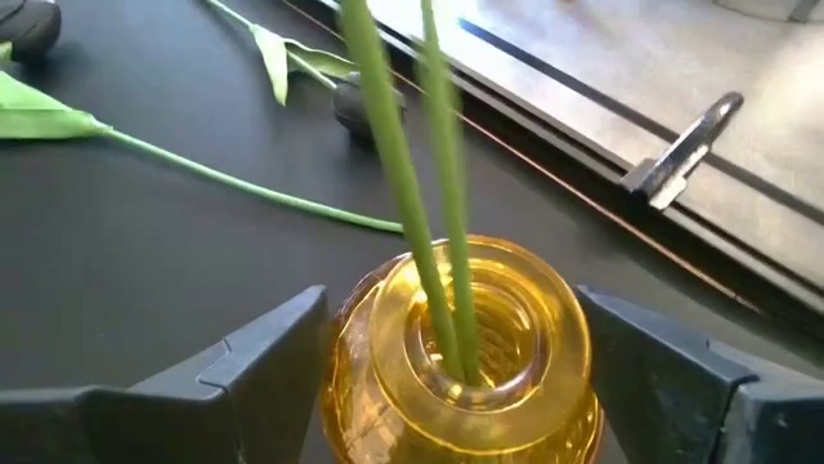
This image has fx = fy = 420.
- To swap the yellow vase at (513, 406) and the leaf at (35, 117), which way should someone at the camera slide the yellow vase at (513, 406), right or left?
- Left
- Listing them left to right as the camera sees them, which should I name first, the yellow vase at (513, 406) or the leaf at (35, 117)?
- The leaf
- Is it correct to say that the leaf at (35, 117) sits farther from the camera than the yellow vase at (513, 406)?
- Yes
